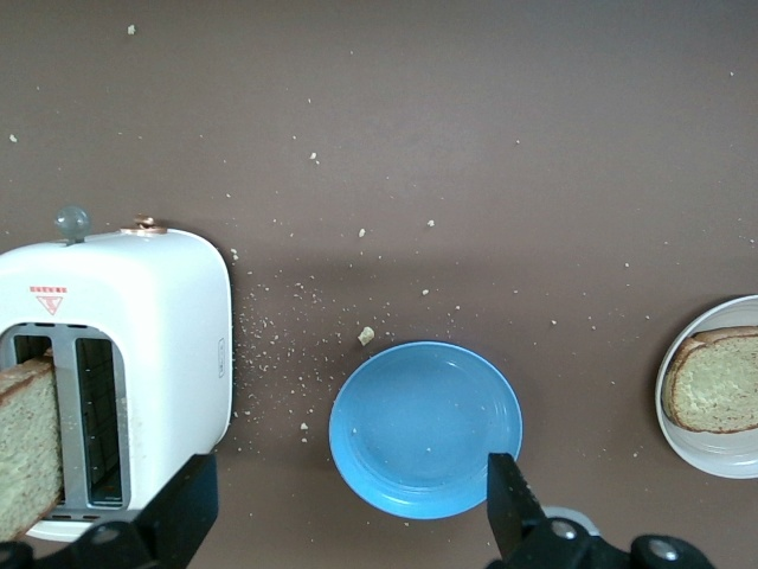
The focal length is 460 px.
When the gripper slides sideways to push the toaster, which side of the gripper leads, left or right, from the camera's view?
left
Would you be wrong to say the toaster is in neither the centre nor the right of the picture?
no
